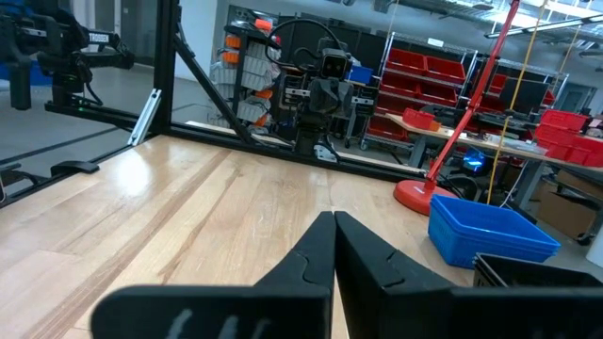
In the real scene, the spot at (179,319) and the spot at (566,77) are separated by 566.8 cm, point to point.
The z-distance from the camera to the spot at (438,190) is 68.1 cm.
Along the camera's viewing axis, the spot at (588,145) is 227.0 cm out.
